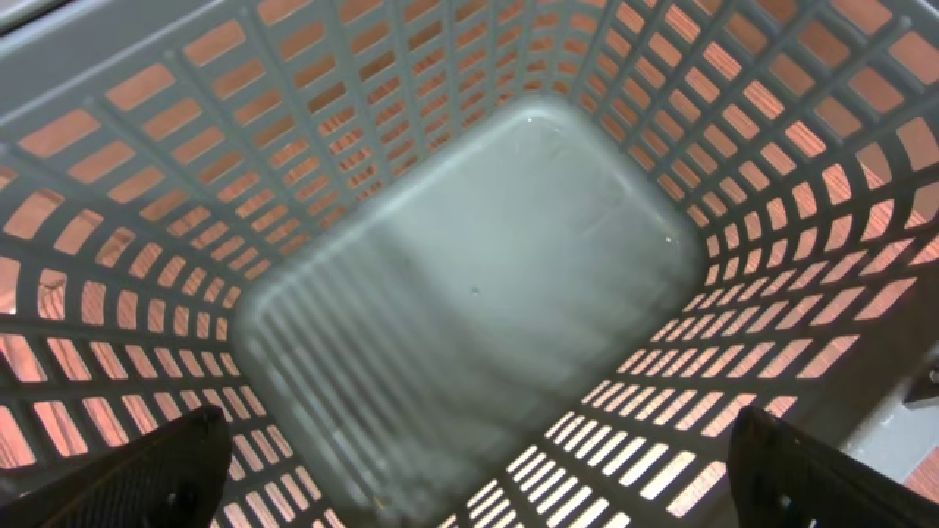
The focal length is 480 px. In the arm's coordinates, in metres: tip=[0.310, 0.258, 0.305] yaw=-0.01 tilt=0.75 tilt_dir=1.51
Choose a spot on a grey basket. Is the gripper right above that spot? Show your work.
Grey basket: at (213, 122)
Where the gripper would land: (449, 414)
Offset right in the picture ≈ -0.125 m
Offset up in the picture ≈ 0.143 m
Picture right, in the arm's axes = (cos(yaw), sin(yaw)) = (cos(-0.01), sin(-0.01)) = (1.000, -0.010)
Picture up, in the arm's axes = (-sin(yaw), cos(yaw)) = (0.010, 1.000)
Move = offset right × picture right + offset up × picture up = -0.125 × (1.000, -0.010) + 0.143 × (0.010, 1.000) = (-0.124, 0.144) m
Target = tip + move = (0.310, 0.258) + (-0.124, 0.144) = (0.186, 0.402) m
Length of the move = √((-0.124)² + 0.144²) = 0.190 m
Lined up (within 0.02 m)? 0.190 ≥ 0.02, so no
